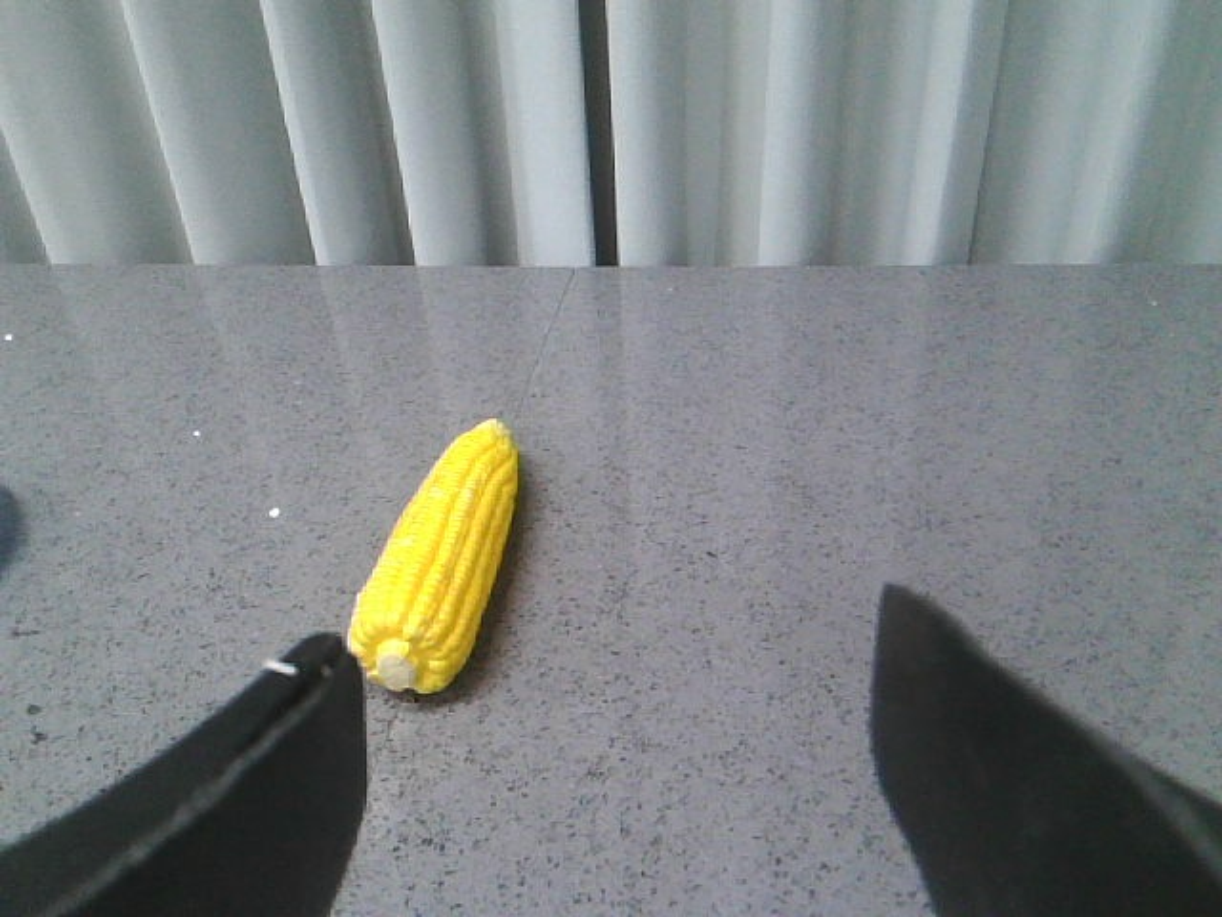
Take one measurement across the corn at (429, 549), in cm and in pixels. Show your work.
Actual size ≈ 4.7 cm
Edges: (390, 537), (495, 571)
Apparent size = √((495 − 390)² + (571 − 537)²) = 110 px
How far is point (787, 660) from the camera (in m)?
0.39
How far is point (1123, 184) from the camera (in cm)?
68.3
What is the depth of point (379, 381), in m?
0.62
